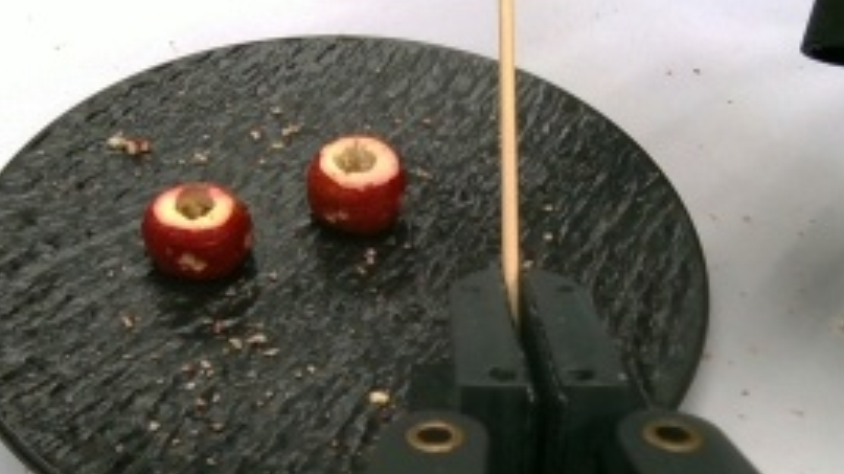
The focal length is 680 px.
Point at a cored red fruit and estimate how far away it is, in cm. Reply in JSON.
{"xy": [196, 218], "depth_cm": 19.7}
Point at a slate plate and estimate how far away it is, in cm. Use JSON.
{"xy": [174, 390], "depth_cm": 16.5}
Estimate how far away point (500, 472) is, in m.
0.079
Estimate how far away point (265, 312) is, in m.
0.189
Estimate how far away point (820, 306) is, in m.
0.225
